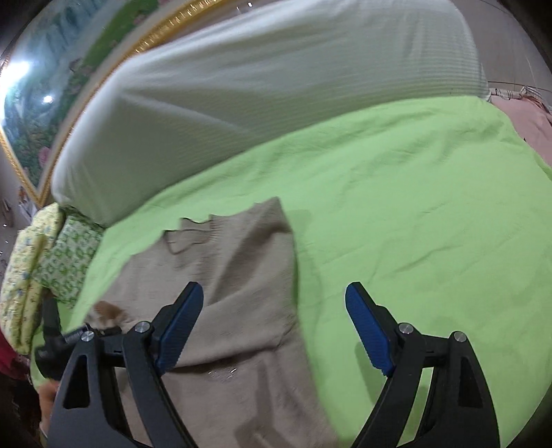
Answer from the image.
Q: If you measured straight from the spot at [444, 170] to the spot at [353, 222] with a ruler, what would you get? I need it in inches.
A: Estimated: 5.6 inches.
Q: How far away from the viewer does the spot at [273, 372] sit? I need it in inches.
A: Approximately 5.9 inches.
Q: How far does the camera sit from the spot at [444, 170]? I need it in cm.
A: Its depth is about 19.3 centimetres.
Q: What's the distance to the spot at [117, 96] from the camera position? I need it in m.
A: Close to 0.299 metres.
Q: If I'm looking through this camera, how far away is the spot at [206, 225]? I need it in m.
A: Approximately 0.329 metres.
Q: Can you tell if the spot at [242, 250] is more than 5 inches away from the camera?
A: Yes.
